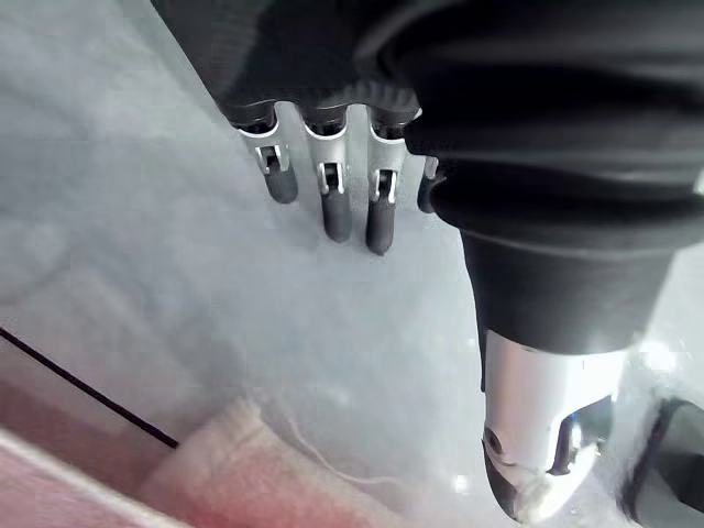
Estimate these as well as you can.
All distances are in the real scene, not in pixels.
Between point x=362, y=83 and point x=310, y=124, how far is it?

5.2 centimeters

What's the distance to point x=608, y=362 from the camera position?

6.8 centimeters

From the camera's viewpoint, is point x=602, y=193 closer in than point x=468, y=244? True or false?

true

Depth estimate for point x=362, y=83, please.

7.5 centimeters

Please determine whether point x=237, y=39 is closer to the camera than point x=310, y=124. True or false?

true

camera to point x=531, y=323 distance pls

6.7 centimeters

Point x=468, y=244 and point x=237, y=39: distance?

6.6 centimeters

